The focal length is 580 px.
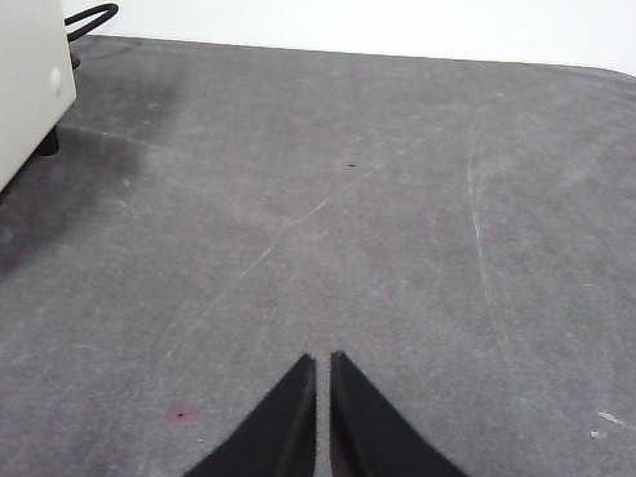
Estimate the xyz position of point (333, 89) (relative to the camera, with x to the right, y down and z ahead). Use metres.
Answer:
(0.016, -0.150, 0.583)

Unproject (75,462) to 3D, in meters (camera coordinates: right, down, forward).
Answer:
(-0.093, 0.086, 0.225)

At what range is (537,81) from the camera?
652 millimetres

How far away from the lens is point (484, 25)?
2.193 ft

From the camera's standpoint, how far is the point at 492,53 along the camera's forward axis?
2.255 feet

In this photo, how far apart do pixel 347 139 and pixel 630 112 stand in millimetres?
317

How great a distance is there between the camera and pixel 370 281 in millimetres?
331

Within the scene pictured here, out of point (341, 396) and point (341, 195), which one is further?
point (341, 195)

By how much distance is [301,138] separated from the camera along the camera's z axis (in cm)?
48.1

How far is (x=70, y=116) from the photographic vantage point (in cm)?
47.7

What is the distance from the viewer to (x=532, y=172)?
0.463 m

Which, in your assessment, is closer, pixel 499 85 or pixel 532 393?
pixel 532 393

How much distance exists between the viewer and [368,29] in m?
0.671

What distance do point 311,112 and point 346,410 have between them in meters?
0.456

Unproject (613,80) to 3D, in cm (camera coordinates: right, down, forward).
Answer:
(34.6, -18.5, 68.2)

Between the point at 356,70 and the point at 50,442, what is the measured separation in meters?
0.506

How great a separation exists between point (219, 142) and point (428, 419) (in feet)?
0.951

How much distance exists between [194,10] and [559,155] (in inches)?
16.68

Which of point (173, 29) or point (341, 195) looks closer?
point (341, 195)

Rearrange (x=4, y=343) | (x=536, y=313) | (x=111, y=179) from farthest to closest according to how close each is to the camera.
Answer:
(x=111, y=179)
(x=536, y=313)
(x=4, y=343)

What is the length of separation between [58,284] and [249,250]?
0.342ft

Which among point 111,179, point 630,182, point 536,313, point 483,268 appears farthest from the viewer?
point 630,182

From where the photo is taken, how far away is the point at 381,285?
32.9 centimetres
